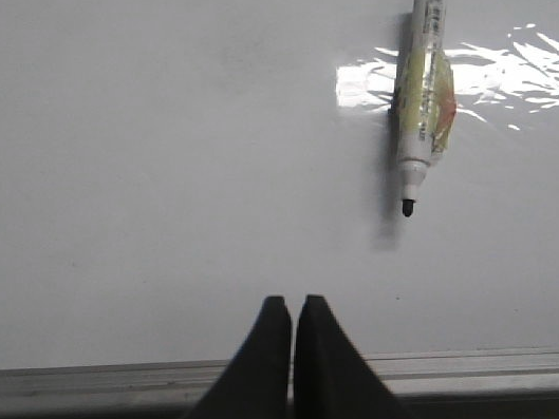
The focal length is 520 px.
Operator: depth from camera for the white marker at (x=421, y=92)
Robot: around 23.9 centimetres
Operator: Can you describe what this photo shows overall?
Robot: A pale grey, slightly scuffed surface fills most of the view, with a slim marker-like object at the upper right. A metallic-looking strip runs along the bottom, and a dark pointed shape rises from the lower edge, probably part of the gripper.
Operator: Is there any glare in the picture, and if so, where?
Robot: Yes, at the upper right
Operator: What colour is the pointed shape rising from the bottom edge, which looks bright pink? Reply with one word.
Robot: Black
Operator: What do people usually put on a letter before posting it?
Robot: A postage stamp
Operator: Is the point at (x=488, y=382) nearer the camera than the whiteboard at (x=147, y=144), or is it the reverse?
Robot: the point at (x=488, y=382)
